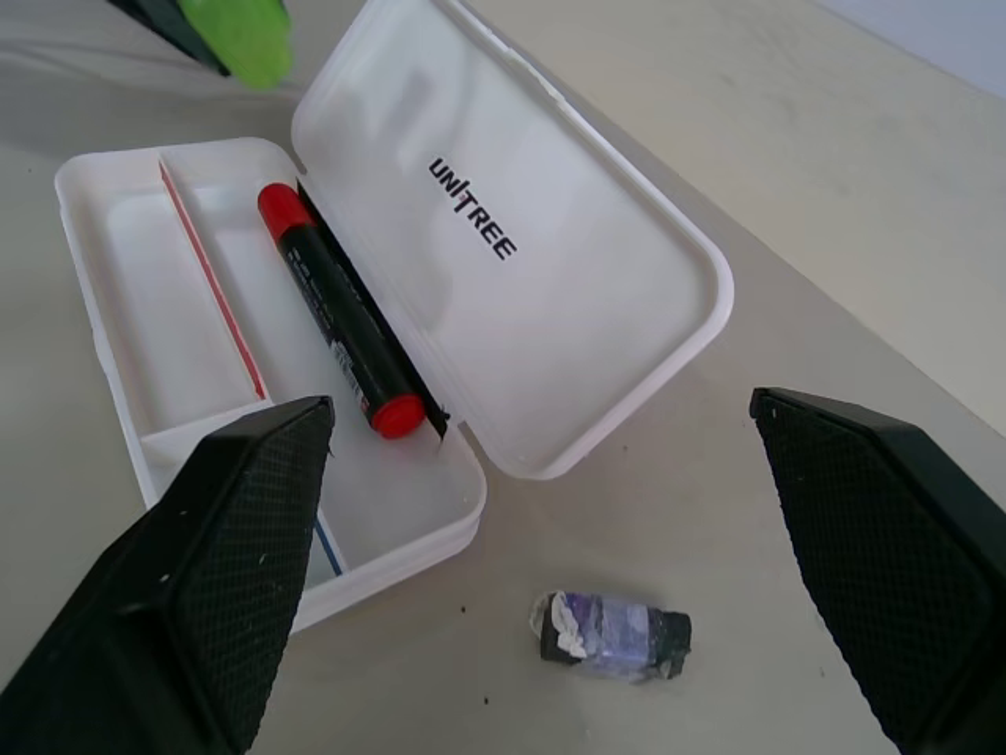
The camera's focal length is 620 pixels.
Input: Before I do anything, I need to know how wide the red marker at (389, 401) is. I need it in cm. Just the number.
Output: 1.6
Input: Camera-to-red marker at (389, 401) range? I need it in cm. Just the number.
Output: 18.4
